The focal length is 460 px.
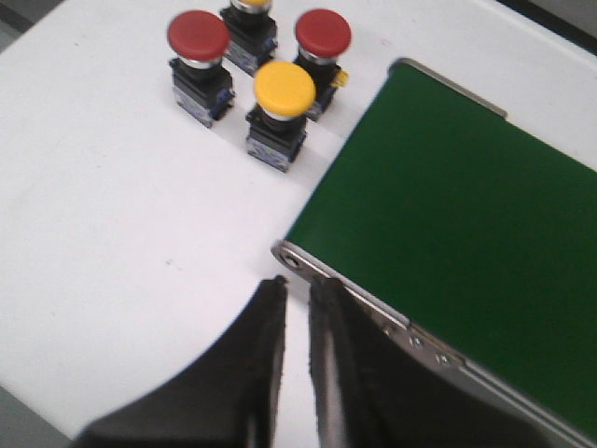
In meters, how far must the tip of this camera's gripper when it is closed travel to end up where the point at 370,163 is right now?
0.177

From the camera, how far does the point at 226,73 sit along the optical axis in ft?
1.071

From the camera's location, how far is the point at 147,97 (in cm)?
35.2

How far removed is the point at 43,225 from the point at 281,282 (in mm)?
253

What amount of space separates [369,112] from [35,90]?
244 millimetres

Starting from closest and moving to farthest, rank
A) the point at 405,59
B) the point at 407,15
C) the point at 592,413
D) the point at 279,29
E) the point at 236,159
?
the point at 592,413 < the point at 405,59 < the point at 236,159 < the point at 279,29 < the point at 407,15

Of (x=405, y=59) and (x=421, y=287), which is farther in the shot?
(x=405, y=59)

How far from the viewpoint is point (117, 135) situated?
0.336 m

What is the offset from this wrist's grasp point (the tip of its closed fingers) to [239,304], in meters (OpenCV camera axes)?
(-0.039, 0.033, 0.187)

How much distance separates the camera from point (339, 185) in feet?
0.881

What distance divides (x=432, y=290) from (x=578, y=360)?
8.5 cm

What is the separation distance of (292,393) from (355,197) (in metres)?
0.129

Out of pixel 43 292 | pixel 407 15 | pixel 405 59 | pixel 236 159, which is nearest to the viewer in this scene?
pixel 43 292

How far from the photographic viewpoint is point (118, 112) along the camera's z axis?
1.127 ft

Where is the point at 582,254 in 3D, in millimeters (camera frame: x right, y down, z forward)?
(167, 29, 274)

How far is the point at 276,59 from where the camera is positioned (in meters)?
0.385

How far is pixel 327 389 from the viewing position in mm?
101

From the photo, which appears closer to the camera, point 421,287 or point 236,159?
point 421,287

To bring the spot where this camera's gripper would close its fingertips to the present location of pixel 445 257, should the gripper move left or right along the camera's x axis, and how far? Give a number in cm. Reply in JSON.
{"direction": "right", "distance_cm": 8.3}

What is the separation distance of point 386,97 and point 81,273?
0.742ft

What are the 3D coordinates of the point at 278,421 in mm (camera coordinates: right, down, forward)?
(-13, 131, 281)

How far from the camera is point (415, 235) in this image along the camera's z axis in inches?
10.38

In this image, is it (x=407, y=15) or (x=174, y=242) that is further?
(x=407, y=15)

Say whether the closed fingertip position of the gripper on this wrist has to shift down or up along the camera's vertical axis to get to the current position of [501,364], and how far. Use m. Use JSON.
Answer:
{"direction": "down", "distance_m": 0.050}

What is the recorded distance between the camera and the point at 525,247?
27.1 cm

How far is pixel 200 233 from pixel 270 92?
0.108 meters

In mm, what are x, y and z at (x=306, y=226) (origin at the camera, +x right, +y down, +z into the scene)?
(4, 12, 256)
